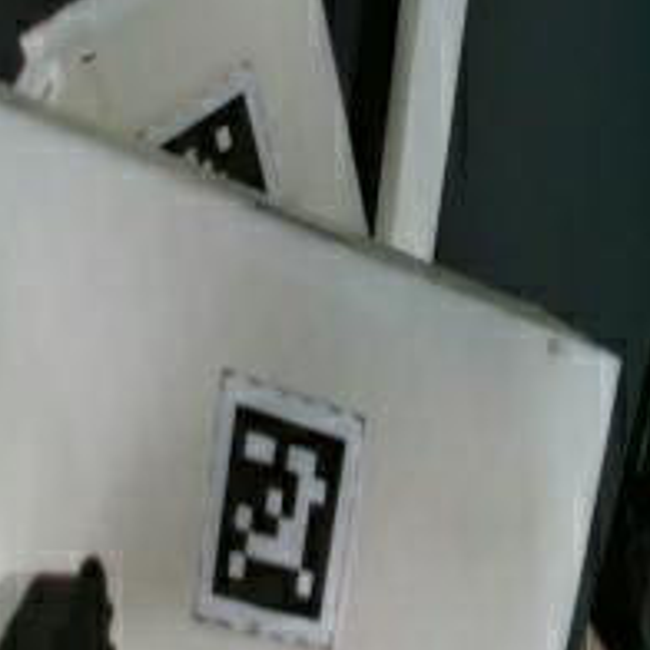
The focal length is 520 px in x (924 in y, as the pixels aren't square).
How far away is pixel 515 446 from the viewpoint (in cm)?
10.0

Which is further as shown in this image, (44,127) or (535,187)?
(535,187)

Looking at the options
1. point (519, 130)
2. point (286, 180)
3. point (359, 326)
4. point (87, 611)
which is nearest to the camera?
point (87, 611)

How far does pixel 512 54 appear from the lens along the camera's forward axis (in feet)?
0.855

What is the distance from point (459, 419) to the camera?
0.096 m

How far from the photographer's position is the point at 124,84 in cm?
10.9

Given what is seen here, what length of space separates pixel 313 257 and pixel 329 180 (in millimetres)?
33

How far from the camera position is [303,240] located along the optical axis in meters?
0.087

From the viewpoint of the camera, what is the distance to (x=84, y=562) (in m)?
0.087

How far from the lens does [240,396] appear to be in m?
0.089

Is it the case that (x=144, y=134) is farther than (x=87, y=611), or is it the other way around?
(x=144, y=134)

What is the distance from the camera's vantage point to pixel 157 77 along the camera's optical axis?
109 mm

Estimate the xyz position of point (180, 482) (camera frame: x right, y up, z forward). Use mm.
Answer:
(-24, -15, 89)

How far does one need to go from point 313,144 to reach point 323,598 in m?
0.055

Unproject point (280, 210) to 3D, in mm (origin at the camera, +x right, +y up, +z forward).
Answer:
(-8, 11, 89)

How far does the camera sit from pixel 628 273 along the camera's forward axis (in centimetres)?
29.1

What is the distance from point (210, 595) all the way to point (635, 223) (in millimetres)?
279

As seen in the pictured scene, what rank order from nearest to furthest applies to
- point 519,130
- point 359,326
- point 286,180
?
point 359,326 → point 286,180 → point 519,130

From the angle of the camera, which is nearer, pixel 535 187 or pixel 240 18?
pixel 240 18

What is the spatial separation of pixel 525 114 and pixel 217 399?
22.5 centimetres

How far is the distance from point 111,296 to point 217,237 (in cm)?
1.7

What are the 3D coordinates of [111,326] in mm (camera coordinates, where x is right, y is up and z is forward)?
(-34, 0, 84)
